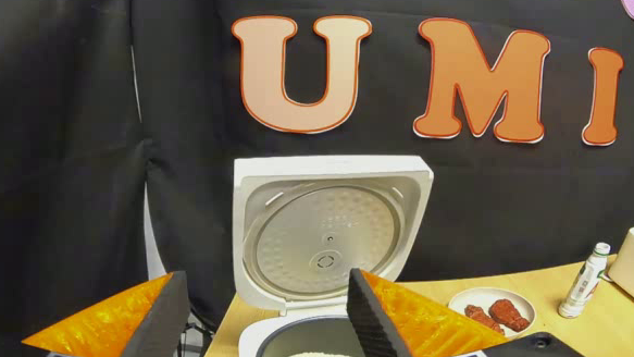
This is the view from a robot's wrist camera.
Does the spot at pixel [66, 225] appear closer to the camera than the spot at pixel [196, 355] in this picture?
yes
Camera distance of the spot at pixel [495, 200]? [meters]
0.828 m
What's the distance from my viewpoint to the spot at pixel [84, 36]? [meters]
0.566 m
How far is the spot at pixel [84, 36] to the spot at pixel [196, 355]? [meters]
1.381 m
